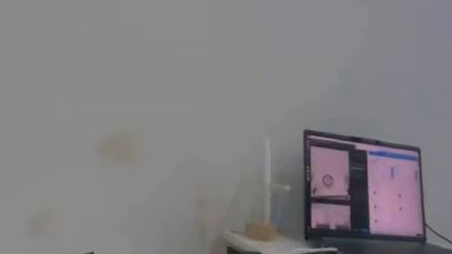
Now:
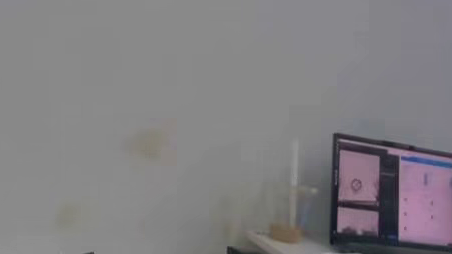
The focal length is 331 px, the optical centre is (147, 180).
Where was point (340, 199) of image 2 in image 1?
[313, 195]
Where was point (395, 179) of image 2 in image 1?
[364, 173]
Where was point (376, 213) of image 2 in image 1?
[348, 207]
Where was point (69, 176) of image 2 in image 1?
[39, 182]
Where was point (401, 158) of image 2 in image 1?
[368, 153]
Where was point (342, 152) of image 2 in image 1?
[313, 148]
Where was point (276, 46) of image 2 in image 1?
[244, 45]
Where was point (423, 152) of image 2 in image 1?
[389, 146]
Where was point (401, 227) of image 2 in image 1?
[372, 220]
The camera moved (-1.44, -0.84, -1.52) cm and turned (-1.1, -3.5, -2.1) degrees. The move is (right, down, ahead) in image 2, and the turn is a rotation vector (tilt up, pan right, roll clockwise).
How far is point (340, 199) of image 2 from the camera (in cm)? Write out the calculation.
Same point in image 1: (313, 195)
Lens distortion: small
Without the rotation = (313, 195) rotated by (1.1, 3.5, 2.1) degrees = (338, 196)
Shift in y = 196 - 199 = -3 px, too small to triangulate
Estimated depth ≈ 71.7 cm
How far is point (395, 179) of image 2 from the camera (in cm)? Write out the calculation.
Same point in image 1: (364, 173)
Lens distortion: small
Without the rotation = (364, 173) rotated by (1.1, 3.5, 2.1) degrees = (394, 175)
Shift in y = 175 - 179 = -4 px, too small to triangulate
Estimated depth ≈ 75.7 cm
